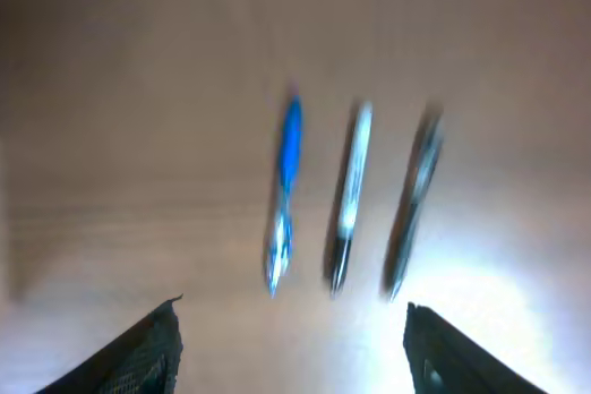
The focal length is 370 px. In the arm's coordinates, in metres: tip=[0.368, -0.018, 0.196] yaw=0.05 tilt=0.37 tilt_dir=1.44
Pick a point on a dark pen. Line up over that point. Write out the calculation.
Dark pen: at (414, 202)
Going straight down, the gripper lands at: (279, 216)
Gap right in the picture: about 0.113 m
Gap up in the picture: about 0.011 m
Picture right, in the arm's axes = (cos(yaw), sin(yaw)) = (cos(0.05), sin(0.05)) = (0.999, 0.050)
Picture up, in the arm's axes = (-sin(yaw), cos(yaw)) = (-0.050, 0.999)
Move = gap right * picture right + gap up * picture up = 0.113 * (0.999, 0.050) + 0.011 * (-0.050, 0.999) = (0.112, 0.017) m
Target = tip + move = (0.368, -0.018) + (0.112, 0.017) = (0.480, -0.001) m
Distance to move = sqrt(0.112^2 + 0.017^2) = 0.113 m
Lined up already (within 0.02 m)? 0.113 >= 0.02, so no
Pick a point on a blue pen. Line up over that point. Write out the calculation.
Blue pen: at (285, 190)
Going straight down, the gripper lands at: (279, 216)
Gap right in the picture: about 0.005 m
Gap up in the picture: about 0.021 m
Picture right, in the arm's axes = (cos(yaw), sin(yaw)) = (cos(0.05), sin(0.05)) = (0.999, 0.050)
Picture up, in the arm's axes = (-sin(yaw), cos(yaw)) = (-0.050, 0.999)
Move = gap right * picture right + gap up * picture up = 0.005 * (0.999, 0.050) + 0.021 * (-0.050, 0.999) = (0.004, 0.021) m
Target = tip + move = (0.368, -0.018) + (0.004, 0.021) = (0.372, 0.003) m
Distance to move = sqrt(0.004^2 + 0.021^2) = 0.021 m
Lined up already (within 0.02 m)? 0.021 >= 0.02, so no
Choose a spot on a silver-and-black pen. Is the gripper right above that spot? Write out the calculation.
Silver-and-black pen: at (350, 196)
Going straight down, the gripper lands at: (279, 216)
Gap right in the picture: about 0.057 m
Gap up in the picture: about 0.016 m
Picture right, in the arm's axes = (cos(yaw), sin(yaw)) = (cos(0.05), sin(0.05)) = (0.999, 0.050)
Picture up, in the arm's axes = (-sin(yaw), cos(yaw)) = (-0.050, 0.999)
Move = gap right * picture right + gap up * picture up = 0.057 * (0.999, 0.050) + 0.016 * (-0.050, 0.999) = (0.056, 0.019) m
Target = tip + move = (0.368, -0.018) + (0.056, 0.019) = (0.424, 0.001) m
Distance to move = sqrt(0.056^2 + 0.019^2) = 0.059 m
Lined up (within 0.02 m)? 0.059 >= 0.02, so no
